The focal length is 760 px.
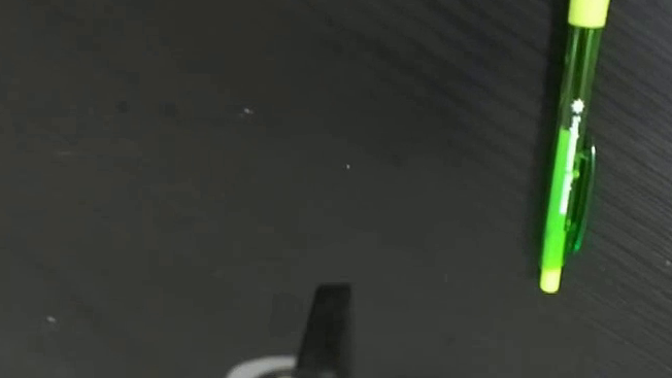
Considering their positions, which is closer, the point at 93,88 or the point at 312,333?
the point at 312,333

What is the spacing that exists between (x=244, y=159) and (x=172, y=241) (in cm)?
4.3

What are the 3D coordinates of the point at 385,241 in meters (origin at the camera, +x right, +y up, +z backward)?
(0.017, -0.018, -0.259)

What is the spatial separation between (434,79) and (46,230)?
5.86 inches

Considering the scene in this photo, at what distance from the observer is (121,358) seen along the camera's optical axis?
0.982 feet

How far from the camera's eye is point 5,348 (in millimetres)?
307

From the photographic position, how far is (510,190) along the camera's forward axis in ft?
0.800

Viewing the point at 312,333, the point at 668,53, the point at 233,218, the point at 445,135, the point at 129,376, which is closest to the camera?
the point at 312,333

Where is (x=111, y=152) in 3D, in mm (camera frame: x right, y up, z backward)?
(-74, 12, -263)

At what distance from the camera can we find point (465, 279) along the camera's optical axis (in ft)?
0.854

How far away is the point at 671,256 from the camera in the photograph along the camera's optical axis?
244mm

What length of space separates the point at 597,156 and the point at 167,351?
175 mm

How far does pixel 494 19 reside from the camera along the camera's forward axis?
0.732 ft

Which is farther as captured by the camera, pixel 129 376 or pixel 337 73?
pixel 129 376

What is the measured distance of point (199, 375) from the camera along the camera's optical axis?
0.297 m

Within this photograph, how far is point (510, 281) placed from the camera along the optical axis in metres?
0.257

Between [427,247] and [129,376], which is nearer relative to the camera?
[427,247]

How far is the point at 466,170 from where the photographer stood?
244 millimetres

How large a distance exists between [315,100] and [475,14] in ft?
0.185

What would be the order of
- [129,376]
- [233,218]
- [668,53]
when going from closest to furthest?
[668,53] → [233,218] → [129,376]

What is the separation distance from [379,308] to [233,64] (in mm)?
99

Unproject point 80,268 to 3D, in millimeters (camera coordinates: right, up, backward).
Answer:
(-92, -29, -285)
